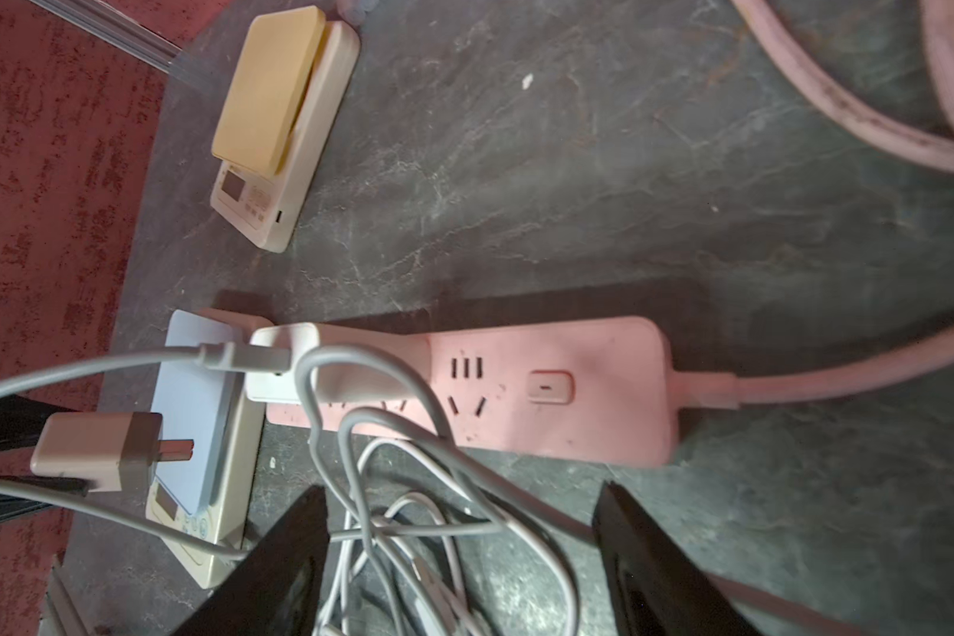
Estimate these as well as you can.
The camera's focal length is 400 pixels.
If a tool sweeps the plug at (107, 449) leftward in the camera image, does the plug get closer to the pink power strip?
Answer: no
If the plug and the pink power strip were accidentally swapped, on which side of the plug would the pink power strip then be, right or left?
Answer: left
